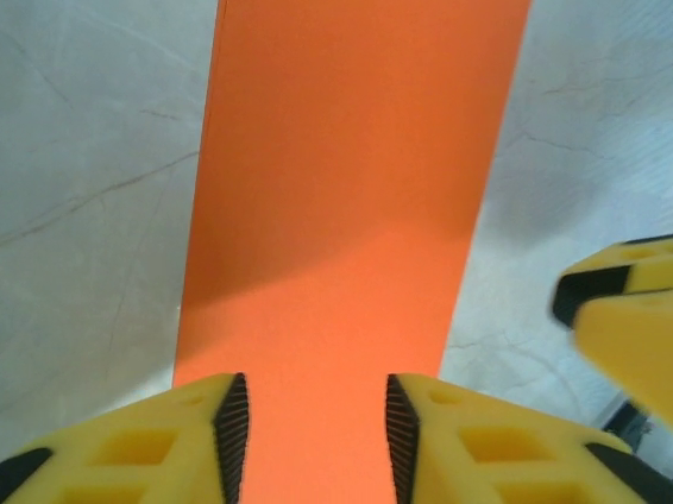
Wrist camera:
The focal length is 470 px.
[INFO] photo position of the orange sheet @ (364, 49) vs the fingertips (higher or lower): higher
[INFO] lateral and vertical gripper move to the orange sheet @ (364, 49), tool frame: right by 1.2 centimetres; up by 6.0 centimetres
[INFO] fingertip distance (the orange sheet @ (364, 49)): 7.8 centimetres
